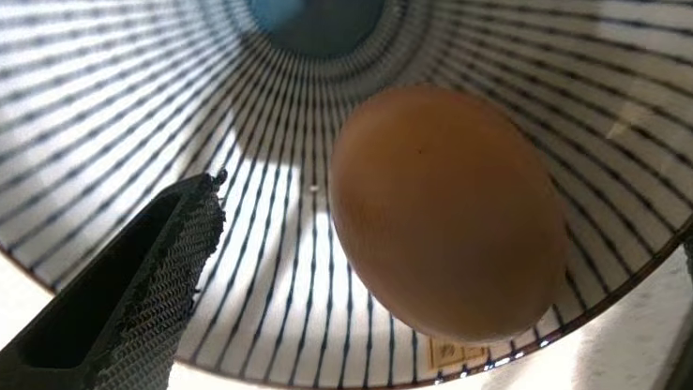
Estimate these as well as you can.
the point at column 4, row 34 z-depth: 13.2 cm
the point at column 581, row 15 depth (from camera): 11.9 cm
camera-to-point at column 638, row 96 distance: 11.8 cm
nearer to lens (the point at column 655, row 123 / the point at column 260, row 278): the point at column 655, row 123
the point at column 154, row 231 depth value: 10.5 cm
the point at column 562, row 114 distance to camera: 12.5 cm
